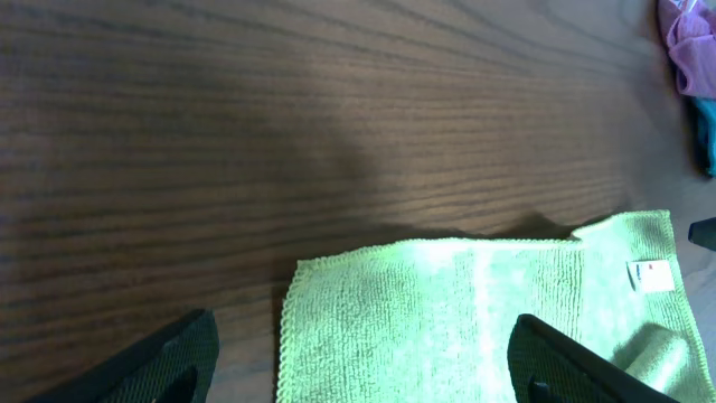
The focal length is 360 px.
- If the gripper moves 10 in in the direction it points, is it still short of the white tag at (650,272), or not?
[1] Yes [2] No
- [2]
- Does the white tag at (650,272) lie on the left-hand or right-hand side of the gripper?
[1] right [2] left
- [1]
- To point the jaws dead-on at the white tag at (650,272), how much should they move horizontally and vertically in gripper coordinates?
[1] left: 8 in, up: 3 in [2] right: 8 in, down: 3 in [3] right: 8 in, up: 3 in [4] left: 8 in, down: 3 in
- [2]
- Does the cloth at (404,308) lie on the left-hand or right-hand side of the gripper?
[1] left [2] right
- [2]
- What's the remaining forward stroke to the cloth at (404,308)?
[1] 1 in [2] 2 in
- [2]
